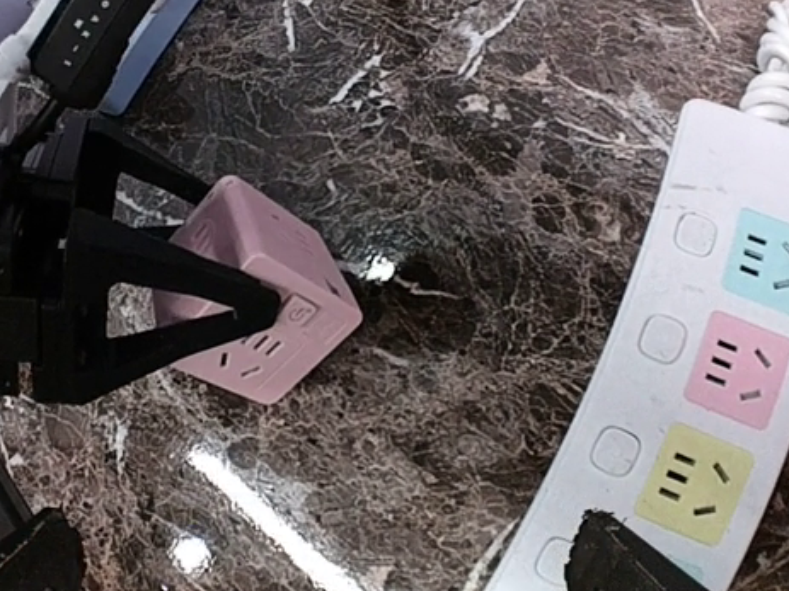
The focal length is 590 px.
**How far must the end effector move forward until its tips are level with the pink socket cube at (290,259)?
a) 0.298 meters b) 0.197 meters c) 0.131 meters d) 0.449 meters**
c)

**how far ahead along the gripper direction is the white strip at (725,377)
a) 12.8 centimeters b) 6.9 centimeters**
b)

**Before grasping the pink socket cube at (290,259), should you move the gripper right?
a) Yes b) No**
b)

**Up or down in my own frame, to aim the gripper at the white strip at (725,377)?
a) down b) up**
a)

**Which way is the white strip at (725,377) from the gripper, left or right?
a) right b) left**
a)

